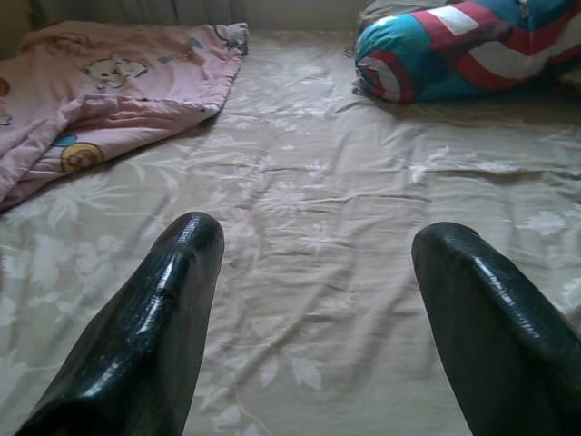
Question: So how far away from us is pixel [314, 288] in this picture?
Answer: Roughly 47.9 cm from the viewpoint.

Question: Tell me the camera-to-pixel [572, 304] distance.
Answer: Pixel [572, 304] sits about 45.6 cm away.

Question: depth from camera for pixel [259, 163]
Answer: The camera is 69.8 cm from pixel [259, 163].

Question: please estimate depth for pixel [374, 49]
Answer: Pixel [374, 49] sits about 82.6 cm away.

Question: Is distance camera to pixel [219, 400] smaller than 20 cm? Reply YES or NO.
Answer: NO.

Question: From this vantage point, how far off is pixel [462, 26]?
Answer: Roughly 78.9 cm from the viewpoint.

